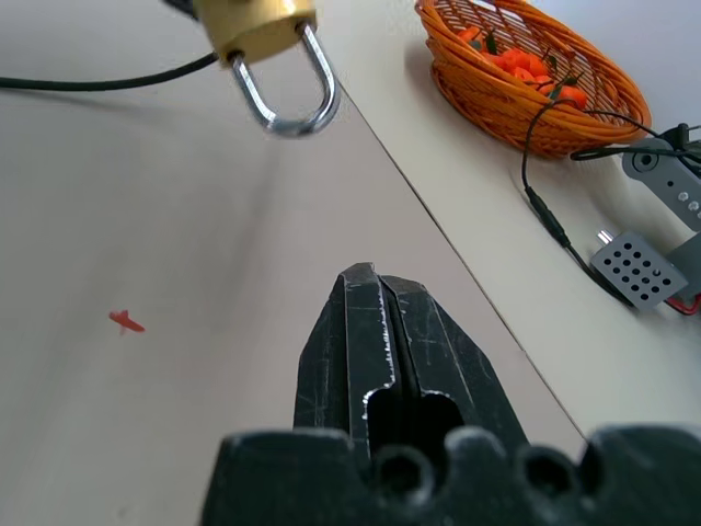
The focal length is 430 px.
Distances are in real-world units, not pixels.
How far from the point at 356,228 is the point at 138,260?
135 mm

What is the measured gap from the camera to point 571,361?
0.954 ft

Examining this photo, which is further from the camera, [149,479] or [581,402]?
[581,402]

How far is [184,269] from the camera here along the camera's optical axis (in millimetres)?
220

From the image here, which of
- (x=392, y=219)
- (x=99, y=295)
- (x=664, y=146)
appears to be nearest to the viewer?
(x=99, y=295)

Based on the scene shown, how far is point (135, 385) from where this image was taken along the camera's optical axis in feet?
0.58

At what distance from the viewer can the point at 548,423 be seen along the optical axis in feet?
0.83

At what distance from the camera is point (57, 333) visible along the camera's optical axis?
17.8 centimetres

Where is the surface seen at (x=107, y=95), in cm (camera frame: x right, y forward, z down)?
(-15.2, 27.2, -10.6)

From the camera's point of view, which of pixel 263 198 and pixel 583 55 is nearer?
pixel 263 198

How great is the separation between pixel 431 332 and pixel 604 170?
0.53m

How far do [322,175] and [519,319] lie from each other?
0.17m

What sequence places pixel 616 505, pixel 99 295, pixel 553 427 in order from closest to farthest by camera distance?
pixel 616 505 < pixel 99 295 < pixel 553 427

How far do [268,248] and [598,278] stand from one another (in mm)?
284

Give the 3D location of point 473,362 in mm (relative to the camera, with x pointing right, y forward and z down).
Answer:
(20, 67, 15)

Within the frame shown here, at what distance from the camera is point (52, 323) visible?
0.589 feet

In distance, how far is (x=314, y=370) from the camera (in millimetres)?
66

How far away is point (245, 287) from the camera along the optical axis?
0.23m

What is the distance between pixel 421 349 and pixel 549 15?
27.21 inches

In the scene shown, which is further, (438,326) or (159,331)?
(159,331)

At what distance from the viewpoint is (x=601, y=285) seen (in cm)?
36.1

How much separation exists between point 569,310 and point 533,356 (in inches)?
2.66

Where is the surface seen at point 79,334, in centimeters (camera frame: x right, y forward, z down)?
(-11.3, 18.1, 3.0)
